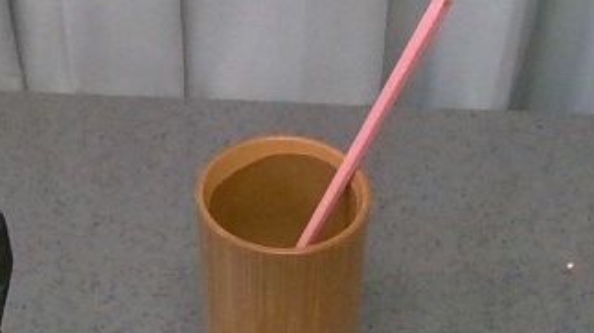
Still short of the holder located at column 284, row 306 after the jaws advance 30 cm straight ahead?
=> nope
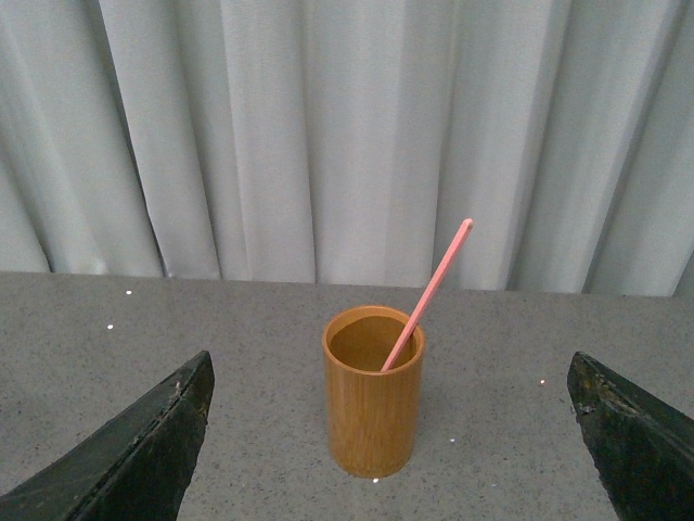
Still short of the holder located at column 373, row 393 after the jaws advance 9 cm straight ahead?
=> yep
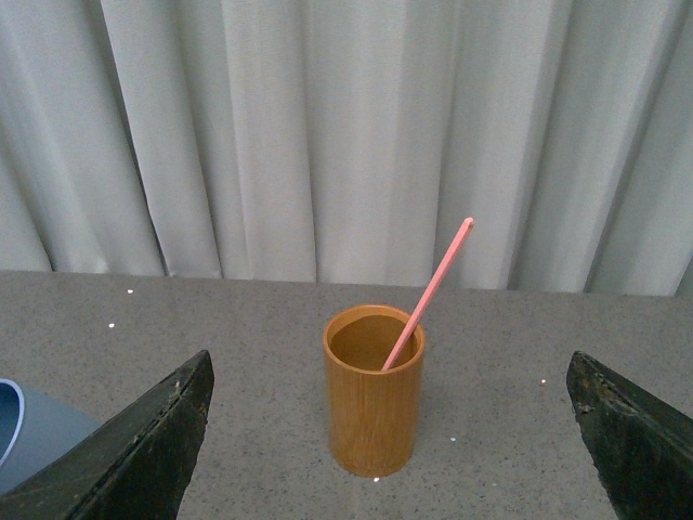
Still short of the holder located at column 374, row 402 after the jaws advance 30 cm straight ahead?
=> nope
